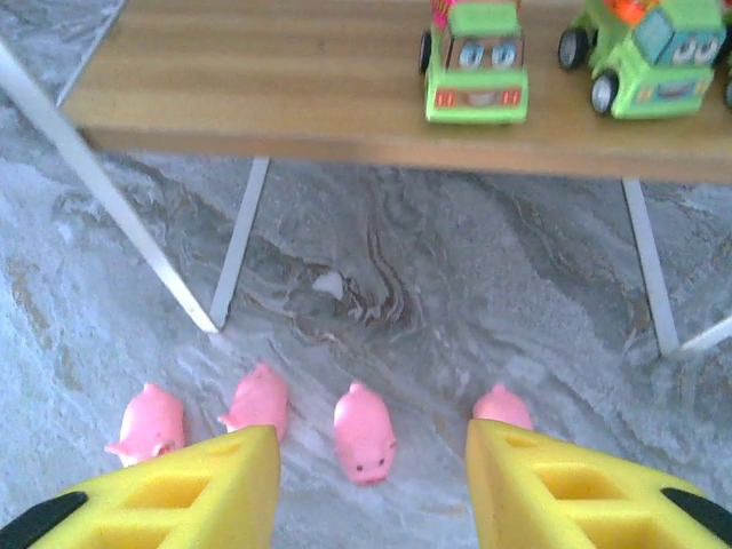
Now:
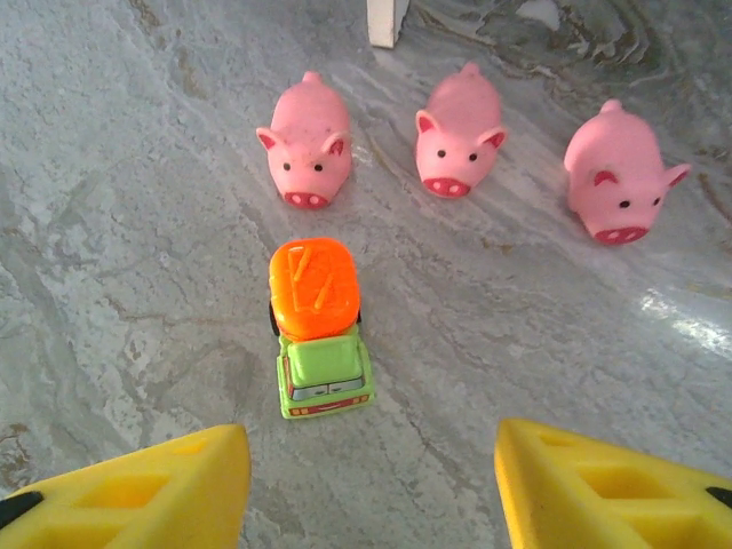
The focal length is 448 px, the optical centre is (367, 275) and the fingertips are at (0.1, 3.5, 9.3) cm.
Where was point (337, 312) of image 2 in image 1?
out of view
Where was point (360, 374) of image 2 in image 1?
out of view
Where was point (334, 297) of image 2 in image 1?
out of view
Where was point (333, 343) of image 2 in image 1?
out of view
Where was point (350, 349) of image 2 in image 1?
out of view
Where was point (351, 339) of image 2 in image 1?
out of view
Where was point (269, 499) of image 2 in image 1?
out of view
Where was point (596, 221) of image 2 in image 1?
[350, 474]
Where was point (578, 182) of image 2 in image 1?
[338, 444]
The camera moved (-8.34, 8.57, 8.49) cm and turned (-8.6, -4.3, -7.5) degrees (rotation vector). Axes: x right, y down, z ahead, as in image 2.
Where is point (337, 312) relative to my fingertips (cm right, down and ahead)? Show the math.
In image 1: out of view, so can't triangulate
Estimated depth ≈ 12.5 cm
Right of the camera = (x - centre x) × depth / focal length = (337 - 367) × 12.5 / 448 = -0.8 cm
Down from the camera = (y - centre y) × depth / focal length = (312 - 275) × 12.5 / 448 = 1.0 cm
Offset = (right, down, depth) - fingertips = (-0.8, 1.0, 12.5) - (0.1, 3.5, 9.3) = (-0.9, -2.5, 3.2) cm
Would the fingertips close on that exact spot? no
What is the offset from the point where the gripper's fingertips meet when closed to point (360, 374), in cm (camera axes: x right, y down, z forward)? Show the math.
In image 1: out of view, so can't triangulate
Estimated depth ≈ 12.8 cm
Right of the camera = (x - centre x) × depth / focal length = (360 - 367) × 12.8 / 448 = -0.2 cm
Down from the camera = (y - centre y) × depth / focal length = (374 - 275) × 12.8 / 448 = 2.8 cm
Offset = (right, down, depth) - fingertips = (-0.2, 2.8, 12.8) - (0.1, 3.5, 9.3) = (-0.3, -0.7, 3.5) cm
Would the fingertips close on that exact spot? no
